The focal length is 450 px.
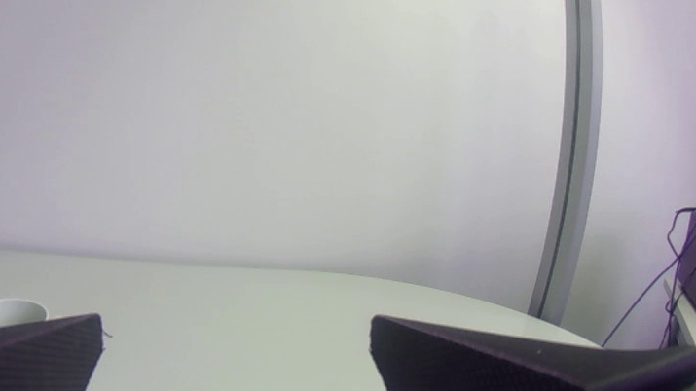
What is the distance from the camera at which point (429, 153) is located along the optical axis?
849 mm

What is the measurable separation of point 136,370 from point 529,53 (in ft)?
2.986

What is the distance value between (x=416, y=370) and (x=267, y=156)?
710 mm

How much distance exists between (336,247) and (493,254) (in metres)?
0.354

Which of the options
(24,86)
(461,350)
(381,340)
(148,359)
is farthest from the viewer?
(24,86)

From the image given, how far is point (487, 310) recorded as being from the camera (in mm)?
720

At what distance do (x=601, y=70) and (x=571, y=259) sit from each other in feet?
1.001

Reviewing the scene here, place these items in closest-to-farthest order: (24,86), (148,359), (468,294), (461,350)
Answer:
(461,350) < (148,359) < (24,86) < (468,294)

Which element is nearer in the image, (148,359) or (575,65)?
(148,359)

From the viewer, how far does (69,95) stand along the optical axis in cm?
66.5

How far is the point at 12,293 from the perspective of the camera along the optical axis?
0.510 metres

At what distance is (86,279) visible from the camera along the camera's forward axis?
619 mm

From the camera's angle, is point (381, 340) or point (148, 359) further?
point (148, 359)

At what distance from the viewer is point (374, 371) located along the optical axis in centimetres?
50.2

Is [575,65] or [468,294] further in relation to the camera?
[468,294]

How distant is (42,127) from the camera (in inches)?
26.04

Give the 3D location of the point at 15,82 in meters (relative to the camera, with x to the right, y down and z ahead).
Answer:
(-0.593, -0.221, 0.630)

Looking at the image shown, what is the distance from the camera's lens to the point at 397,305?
0.704 m

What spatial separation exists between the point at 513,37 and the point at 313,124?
470 millimetres

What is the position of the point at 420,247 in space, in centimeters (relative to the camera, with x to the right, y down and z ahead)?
(14.6, 10.2, 88.3)

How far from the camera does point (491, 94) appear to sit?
0.860 m

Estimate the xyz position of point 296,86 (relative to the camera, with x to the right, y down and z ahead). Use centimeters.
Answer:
(-8.6, -19.2, 76.5)

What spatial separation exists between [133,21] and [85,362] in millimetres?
745
